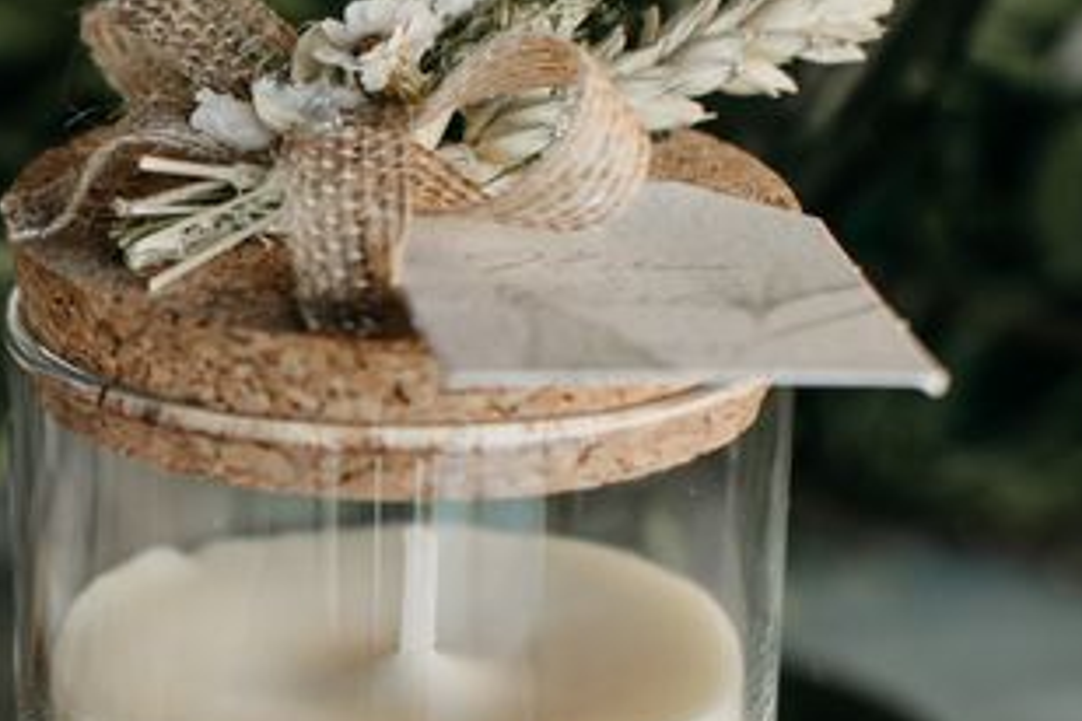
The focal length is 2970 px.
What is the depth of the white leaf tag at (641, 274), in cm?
33.2
